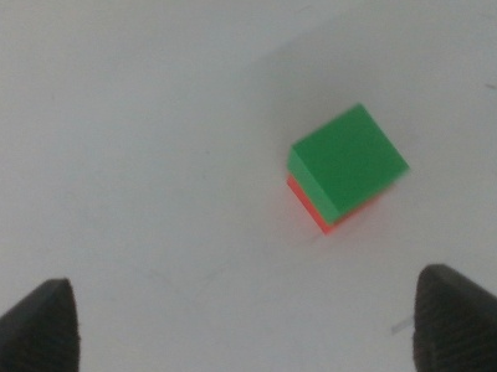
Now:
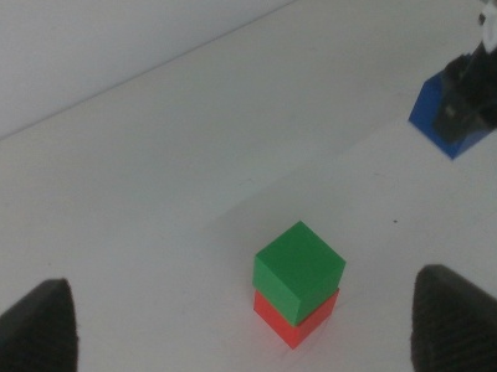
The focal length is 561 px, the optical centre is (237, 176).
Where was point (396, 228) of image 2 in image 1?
[488, 94]
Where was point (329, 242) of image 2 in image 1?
[395, 104]
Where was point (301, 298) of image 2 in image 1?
[340, 213]
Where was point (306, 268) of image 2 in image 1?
[353, 174]
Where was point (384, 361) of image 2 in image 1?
[435, 264]
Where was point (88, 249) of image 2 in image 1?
[97, 83]
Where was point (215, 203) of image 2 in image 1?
[256, 36]
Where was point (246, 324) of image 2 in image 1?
[276, 198]
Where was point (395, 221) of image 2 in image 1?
[489, 83]
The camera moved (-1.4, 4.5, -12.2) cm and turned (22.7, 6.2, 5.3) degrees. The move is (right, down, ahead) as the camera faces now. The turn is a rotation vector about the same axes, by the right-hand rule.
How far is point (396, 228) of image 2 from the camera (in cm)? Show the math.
Match in image 1: (488, 94)
Lens distortion: small
Corrected for the turn = (488, 94) rotated by (-22.7, -6.2, -5.3) degrees = (423, 299)
Parallax in y = 299 − 228 = 71 px
Pixels from centre = 299 − 176 = 123 px
Depth = (focal length × move down − pixels from centre × move ahead) ÷ parallax = (561 × 4.5 − 123 × (-12.2)) ÷ 71 = (2524.5 − (-1500.6)) ÷ 71 = 4025.1 ÷ 71 = 56.7 cm
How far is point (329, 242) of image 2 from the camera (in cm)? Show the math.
Match in image 1: (395, 104)
Lens distortion: small
Corrected for the turn = (395, 104) rotated by (-22.7, -6.2, -5.3) degrees = (337, 318)
Parallax in y = 318 − 242 = 76 px
Pixels from centre = 318 − 176 = 142 px
Depth = (focal length × move down − pixels from centre × move ahead) ÷ parallax = (561 × 4.5 − 142 × (-12.2)) ÷ 76 = (2524.5 − (-1732.4)) ÷ 76 = 4256.9 ÷ 76 = 56.0 cm
